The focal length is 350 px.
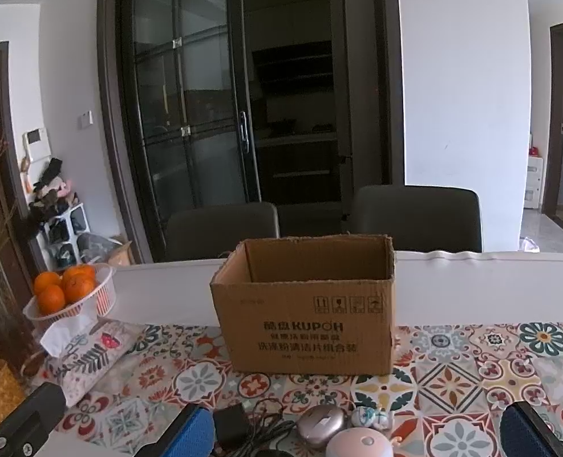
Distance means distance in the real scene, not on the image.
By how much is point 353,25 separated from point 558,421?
1.787 meters

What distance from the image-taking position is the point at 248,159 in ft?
5.827

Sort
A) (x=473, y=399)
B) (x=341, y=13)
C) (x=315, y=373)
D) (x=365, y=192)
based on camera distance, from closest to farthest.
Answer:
(x=473, y=399), (x=315, y=373), (x=365, y=192), (x=341, y=13)

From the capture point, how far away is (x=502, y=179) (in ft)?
4.608

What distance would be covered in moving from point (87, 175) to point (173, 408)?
6.278 feet

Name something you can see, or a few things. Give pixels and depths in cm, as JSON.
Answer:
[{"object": "open cardboard box", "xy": [306, 323], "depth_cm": 41.8}, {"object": "silver mouse", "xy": [322, 424], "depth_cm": 34.2}, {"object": "pink round gadget", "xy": [359, 455], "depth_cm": 28.8}]

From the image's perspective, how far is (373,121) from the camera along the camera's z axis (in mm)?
1674

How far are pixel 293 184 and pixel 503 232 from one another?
242.8 cm

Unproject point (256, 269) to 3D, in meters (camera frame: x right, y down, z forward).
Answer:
(-0.040, 0.065, 0.571)

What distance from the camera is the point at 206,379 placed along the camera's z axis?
0.488 meters

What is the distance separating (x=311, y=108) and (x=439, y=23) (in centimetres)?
225.2

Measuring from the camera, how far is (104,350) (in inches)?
21.09

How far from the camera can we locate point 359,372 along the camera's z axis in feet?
1.419

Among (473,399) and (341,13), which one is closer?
(473,399)

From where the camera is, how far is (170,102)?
1791 millimetres

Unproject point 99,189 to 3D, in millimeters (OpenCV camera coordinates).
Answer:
(-1111, -287, 1937)

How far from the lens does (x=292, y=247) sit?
54.2 cm

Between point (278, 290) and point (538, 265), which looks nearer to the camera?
point (278, 290)
